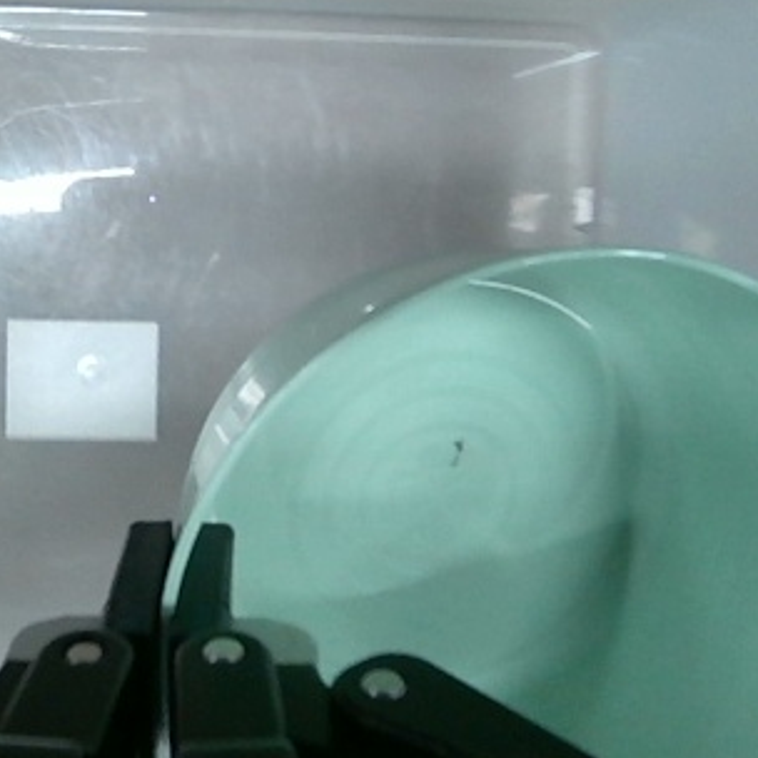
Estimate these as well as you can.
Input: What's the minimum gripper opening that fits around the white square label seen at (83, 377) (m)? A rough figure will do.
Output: About 0.04 m, judging by the image.
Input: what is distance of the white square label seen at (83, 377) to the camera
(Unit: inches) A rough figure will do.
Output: I'd say 11 in.
